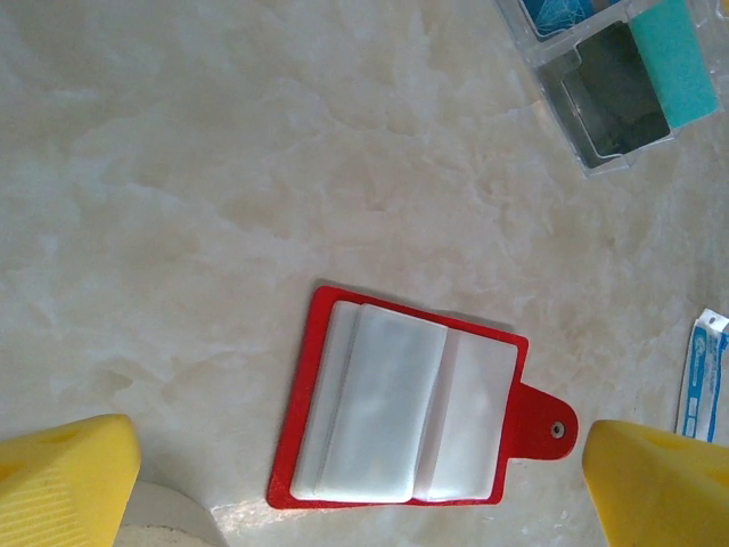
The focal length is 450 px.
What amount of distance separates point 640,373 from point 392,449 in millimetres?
288

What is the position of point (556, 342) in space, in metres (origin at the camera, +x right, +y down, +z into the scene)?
(0.146, 0.048, 0.327)

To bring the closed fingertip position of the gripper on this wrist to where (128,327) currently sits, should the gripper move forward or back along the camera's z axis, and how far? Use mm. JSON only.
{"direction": "forward", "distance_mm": 80}

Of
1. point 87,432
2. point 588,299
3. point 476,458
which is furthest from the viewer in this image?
point 588,299

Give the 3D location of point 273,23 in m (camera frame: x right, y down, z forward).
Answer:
(-0.038, -0.116, 0.204)

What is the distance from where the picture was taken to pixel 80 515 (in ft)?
0.250

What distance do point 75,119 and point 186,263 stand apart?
66mm

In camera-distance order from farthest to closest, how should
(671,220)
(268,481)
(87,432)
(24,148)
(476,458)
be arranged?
(671,220)
(476,458)
(268,481)
(24,148)
(87,432)

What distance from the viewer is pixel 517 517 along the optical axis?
30.6cm

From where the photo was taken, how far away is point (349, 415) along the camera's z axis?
8.63 inches

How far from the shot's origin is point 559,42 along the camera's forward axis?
289mm

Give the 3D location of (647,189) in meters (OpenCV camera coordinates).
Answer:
(0.260, -0.078, 0.397)

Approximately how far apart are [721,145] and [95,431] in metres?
0.627

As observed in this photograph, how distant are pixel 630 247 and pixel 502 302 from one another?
17.1cm

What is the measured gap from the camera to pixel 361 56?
23.0 cm

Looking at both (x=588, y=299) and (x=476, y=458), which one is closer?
(x=476, y=458)

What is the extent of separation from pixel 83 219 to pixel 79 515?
0.122 meters

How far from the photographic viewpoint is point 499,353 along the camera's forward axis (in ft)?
0.908

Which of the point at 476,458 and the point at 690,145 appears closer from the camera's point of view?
the point at 476,458

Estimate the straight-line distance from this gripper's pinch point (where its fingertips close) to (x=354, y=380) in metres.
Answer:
0.127

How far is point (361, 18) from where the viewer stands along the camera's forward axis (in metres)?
0.230

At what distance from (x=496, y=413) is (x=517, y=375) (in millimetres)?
29

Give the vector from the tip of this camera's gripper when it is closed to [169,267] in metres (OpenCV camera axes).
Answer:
(-0.077, -0.038, 0.088)

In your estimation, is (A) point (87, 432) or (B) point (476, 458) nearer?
(A) point (87, 432)

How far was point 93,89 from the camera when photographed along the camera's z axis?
0.166 m

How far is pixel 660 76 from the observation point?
29.1 centimetres

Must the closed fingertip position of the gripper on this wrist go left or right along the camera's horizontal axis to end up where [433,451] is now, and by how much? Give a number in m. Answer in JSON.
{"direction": "right", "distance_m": 0.041}
